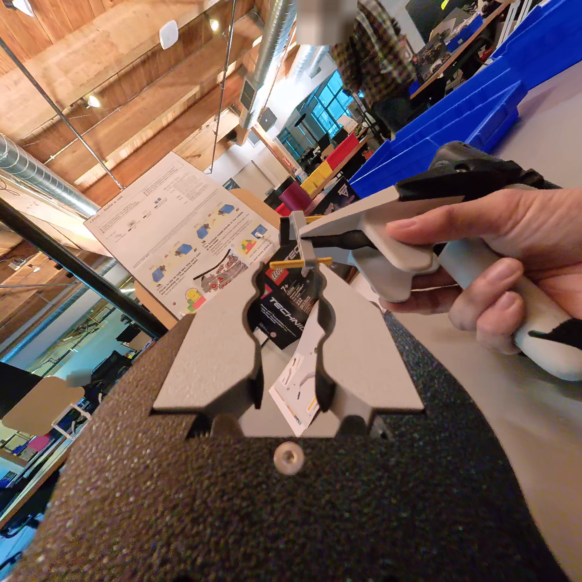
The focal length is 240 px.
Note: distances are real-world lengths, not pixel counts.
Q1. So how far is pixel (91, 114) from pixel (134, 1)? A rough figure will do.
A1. 1.4 metres.

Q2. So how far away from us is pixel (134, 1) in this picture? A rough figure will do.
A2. 2.6 metres.

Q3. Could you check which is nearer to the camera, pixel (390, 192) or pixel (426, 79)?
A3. Pixel (390, 192).

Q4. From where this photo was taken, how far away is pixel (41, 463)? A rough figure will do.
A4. 2.5 metres.

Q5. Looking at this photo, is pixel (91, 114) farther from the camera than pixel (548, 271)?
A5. Yes.

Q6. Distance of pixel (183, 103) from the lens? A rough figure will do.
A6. 4.6 metres.

